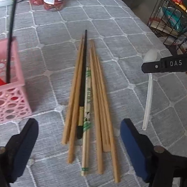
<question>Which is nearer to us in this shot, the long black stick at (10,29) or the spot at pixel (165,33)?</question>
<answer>I'd say the long black stick at (10,29).</answer>
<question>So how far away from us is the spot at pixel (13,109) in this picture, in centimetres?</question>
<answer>17.3 cm from the camera.</answer>
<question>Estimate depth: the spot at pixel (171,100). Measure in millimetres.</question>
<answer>287 mm from the camera.</answer>
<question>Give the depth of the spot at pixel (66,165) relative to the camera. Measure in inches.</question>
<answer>7.5 in, roughly.</answer>
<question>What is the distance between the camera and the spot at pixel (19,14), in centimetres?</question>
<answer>I'd estimate 30.5 cm.</answer>
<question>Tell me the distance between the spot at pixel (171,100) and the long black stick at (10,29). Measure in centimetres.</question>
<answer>~32.0 cm</answer>
